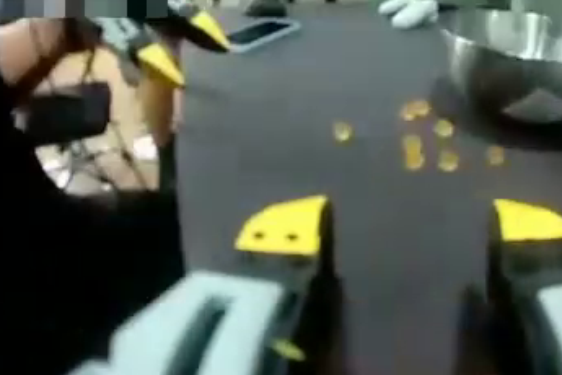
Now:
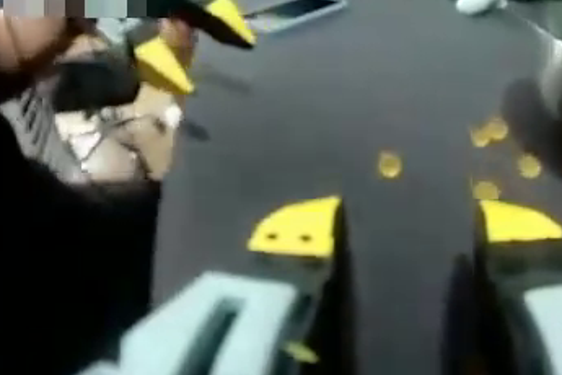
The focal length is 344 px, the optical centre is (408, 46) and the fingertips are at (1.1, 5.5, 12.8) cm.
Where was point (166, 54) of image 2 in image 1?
[163, 55]
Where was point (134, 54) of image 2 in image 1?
[136, 57]
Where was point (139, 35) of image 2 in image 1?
[139, 41]
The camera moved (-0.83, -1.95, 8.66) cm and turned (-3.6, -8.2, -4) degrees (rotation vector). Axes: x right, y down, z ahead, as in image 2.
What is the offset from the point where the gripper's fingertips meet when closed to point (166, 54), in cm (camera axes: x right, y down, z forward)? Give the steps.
Match in image 1: (163, 55)
Lens distortion: too large to triangulate
Depth by eye ≈ 17.8 cm
Right of the camera ≈ -15.3 cm
Down from the camera ≈ 0.5 cm
From the fingertips = (right, down, depth) − fingertips = (-15.3, 0.5, 17.8) − (1.1, 5.5, 12.8) = (-16.4, -5.0, 5.0) cm
Is that point where the fingertips would close? no
